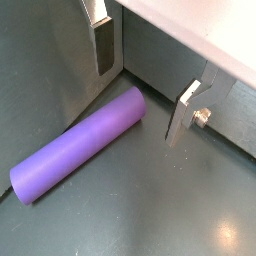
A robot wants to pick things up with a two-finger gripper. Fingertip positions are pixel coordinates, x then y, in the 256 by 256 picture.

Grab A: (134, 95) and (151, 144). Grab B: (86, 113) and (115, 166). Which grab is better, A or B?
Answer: B

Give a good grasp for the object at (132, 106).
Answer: [[82, 115], [109, 172]]

